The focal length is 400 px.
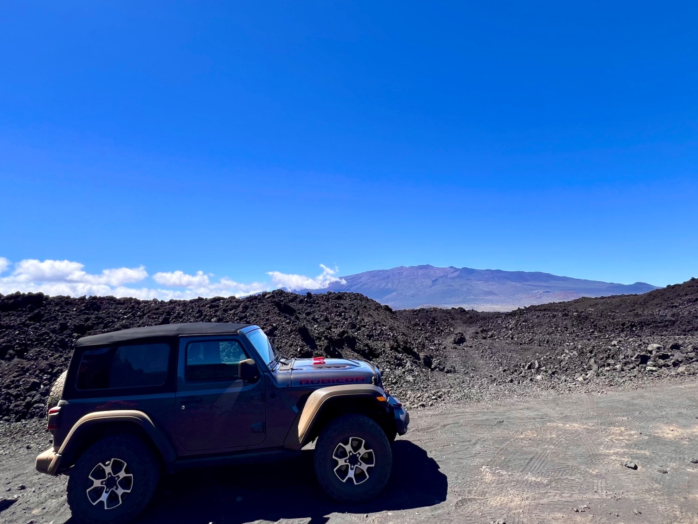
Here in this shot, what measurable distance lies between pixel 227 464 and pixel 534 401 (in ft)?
24.5

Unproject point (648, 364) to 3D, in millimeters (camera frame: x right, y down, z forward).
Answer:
(8544, 2953, 12245)

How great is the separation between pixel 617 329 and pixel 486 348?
5403 millimetres

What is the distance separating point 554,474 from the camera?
5263 mm

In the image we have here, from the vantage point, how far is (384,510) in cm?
445

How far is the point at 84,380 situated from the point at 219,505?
2.18m

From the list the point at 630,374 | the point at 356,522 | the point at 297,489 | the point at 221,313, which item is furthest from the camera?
the point at 221,313

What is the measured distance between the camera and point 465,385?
11201mm

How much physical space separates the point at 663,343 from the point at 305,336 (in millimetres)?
11736

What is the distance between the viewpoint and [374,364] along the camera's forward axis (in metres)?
12.2

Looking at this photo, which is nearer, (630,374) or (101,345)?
(101,345)

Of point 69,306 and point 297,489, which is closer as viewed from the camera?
point 297,489

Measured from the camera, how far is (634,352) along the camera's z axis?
13116mm

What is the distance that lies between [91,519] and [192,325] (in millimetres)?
2285

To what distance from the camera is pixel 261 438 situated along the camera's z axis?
4521 mm

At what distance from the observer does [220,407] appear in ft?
14.6

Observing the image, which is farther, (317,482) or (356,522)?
(317,482)

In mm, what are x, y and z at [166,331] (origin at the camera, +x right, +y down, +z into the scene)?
(-2215, 855, 4665)

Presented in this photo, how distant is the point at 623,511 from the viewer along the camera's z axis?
4.38 m

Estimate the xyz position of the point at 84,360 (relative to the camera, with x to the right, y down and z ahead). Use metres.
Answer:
(-3.06, 1.15, 4.37)

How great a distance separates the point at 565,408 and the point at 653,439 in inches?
81.0

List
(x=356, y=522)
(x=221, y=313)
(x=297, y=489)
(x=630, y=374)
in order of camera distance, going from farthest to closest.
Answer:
(x=221, y=313)
(x=630, y=374)
(x=297, y=489)
(x=356, y=522)

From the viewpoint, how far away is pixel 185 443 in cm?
438
